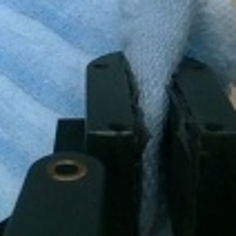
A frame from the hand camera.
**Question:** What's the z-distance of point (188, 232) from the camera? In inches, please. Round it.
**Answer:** 3 inches

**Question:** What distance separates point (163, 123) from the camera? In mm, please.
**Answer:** 94 millimeters

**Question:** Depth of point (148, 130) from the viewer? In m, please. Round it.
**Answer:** 0.09 meters

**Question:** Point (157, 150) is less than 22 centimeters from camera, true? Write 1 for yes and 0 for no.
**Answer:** 1

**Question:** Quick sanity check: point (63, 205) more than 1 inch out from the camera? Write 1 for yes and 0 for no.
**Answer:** 1

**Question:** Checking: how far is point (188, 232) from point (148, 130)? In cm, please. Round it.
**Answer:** 2 centimeters

